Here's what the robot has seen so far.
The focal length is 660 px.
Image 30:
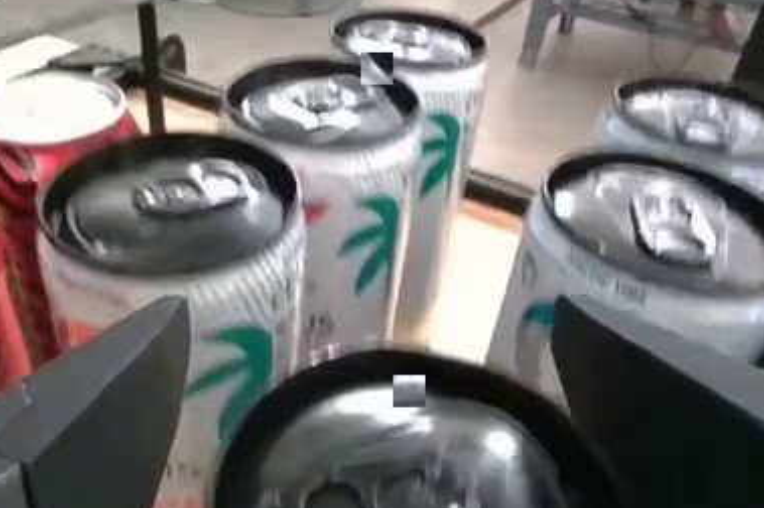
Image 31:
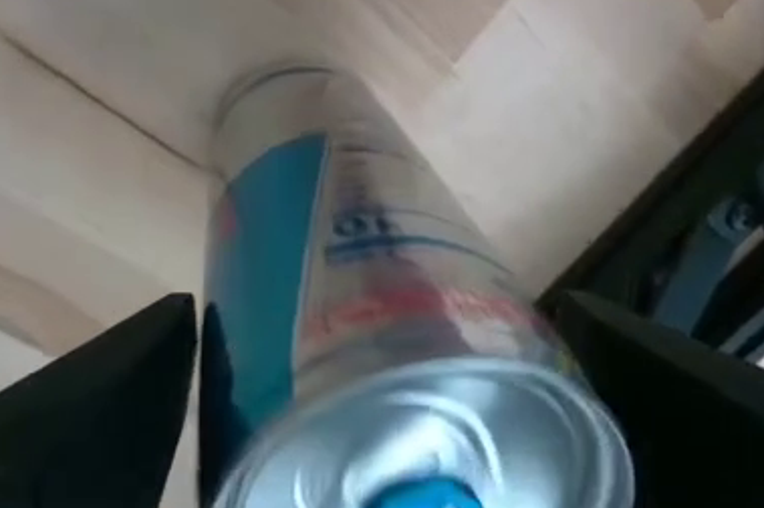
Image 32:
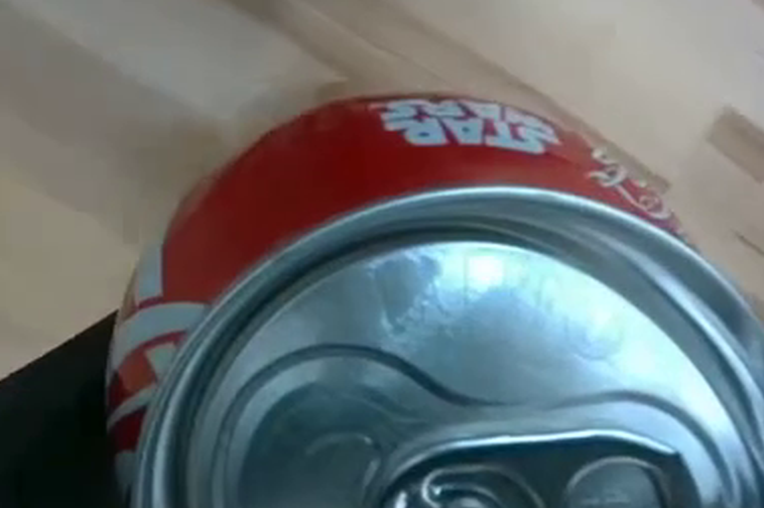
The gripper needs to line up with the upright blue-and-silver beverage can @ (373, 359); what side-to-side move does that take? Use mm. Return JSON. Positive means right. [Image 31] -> {"right_mm": -5}
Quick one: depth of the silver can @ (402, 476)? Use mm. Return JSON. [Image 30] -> {"value_mm": 89}
